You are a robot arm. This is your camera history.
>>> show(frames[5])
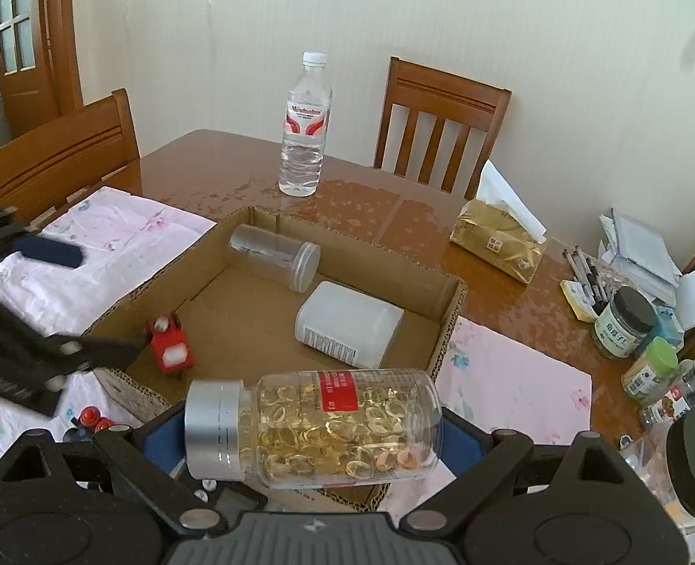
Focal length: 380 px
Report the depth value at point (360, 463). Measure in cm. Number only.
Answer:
10.9
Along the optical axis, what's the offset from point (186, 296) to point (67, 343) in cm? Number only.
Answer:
-22.3
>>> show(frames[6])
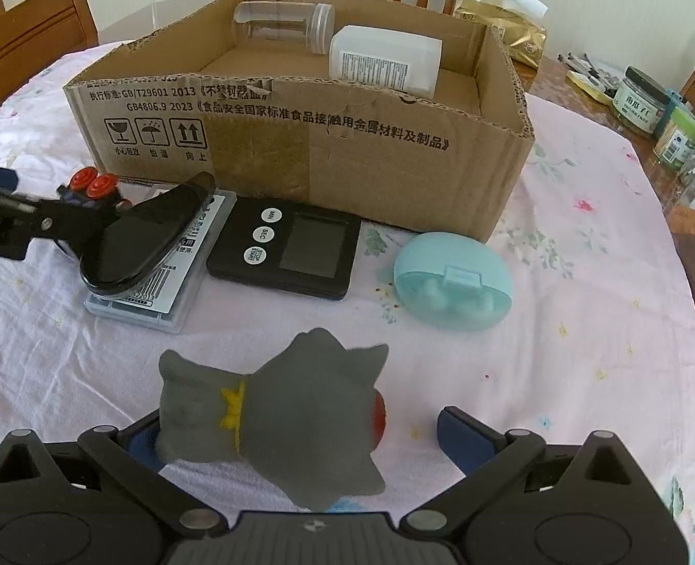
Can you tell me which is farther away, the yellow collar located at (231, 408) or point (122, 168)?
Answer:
point (122, 168)
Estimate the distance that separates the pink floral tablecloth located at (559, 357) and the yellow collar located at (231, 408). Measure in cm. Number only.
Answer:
15.8
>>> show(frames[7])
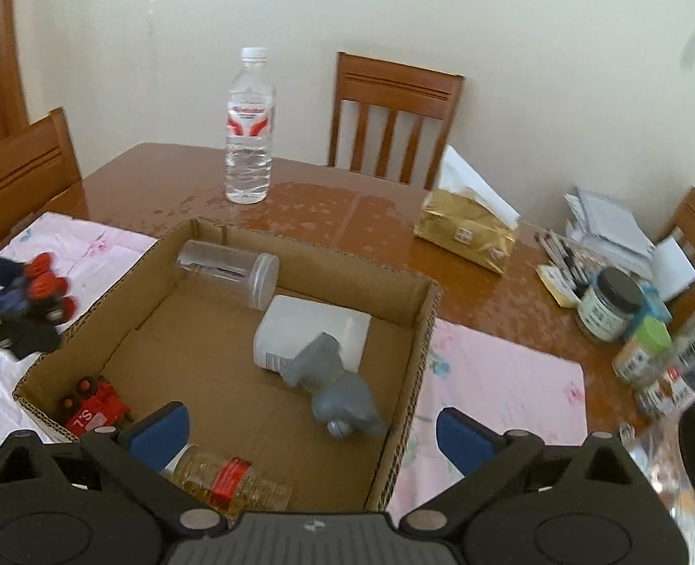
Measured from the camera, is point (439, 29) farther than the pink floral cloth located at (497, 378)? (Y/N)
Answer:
Y
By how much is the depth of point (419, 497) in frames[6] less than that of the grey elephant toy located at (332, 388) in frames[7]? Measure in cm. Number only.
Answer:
12.3
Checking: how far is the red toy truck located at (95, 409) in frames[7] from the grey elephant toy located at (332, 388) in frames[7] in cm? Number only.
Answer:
17.6
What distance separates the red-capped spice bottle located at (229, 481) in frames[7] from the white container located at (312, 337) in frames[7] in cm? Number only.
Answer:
12.9
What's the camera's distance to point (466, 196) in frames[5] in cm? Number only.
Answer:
122.2
